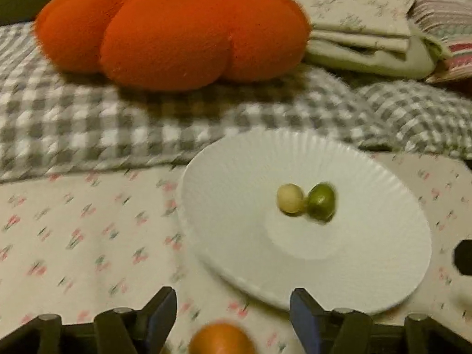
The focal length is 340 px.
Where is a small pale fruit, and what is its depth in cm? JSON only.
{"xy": [290, 198], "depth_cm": 30.0}
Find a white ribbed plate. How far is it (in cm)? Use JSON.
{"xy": [353, 269], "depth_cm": 25.2}
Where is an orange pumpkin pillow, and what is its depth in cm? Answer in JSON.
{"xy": [174, 35], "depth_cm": 28.2}
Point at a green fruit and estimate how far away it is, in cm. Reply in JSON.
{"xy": [322, 201], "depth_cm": 28.8}
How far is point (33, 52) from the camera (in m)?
0.40
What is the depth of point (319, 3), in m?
0.52
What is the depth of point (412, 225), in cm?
27.0
